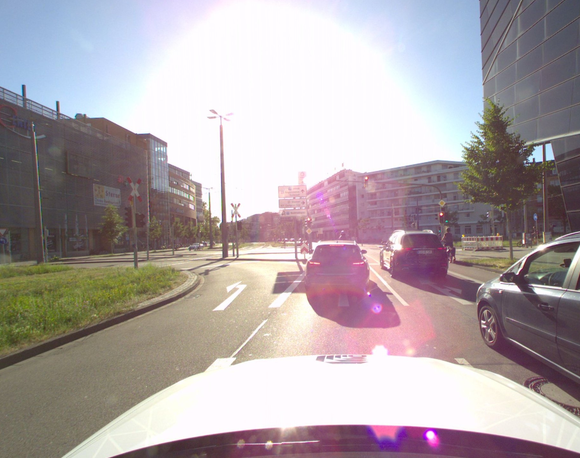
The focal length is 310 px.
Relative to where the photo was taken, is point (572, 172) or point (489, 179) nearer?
point (489, 179)

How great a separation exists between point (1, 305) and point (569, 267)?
1157cm

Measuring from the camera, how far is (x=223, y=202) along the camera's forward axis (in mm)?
28145

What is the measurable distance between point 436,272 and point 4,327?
36.9 ft

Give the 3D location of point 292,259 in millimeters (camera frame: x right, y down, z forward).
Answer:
(330, 1931, 20148)

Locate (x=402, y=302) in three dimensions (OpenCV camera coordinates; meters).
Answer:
(2.65, 1.69, 6.83)

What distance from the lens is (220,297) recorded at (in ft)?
29.5

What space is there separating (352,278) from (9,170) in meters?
58.9

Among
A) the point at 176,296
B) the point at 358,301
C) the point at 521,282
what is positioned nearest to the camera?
the point at 521,282

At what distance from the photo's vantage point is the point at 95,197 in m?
64.0

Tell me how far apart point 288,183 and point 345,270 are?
1495 centimetres

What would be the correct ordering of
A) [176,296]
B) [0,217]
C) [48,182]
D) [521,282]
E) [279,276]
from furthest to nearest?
[48,182], [0,217], [279,276], [176,296], [521,282]

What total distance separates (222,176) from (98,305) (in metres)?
21.3

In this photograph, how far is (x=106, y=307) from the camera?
7.32 metres

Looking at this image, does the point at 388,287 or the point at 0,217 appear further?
the point at 0,217

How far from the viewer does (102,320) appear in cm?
669

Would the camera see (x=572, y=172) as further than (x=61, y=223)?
No

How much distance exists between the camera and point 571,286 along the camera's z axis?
2.41 meters

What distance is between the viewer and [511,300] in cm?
325

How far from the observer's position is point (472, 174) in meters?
13.2

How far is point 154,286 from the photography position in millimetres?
10562

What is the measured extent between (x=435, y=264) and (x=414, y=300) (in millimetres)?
3686

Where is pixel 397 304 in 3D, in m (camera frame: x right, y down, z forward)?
(2.44, 1.68, 6.62)
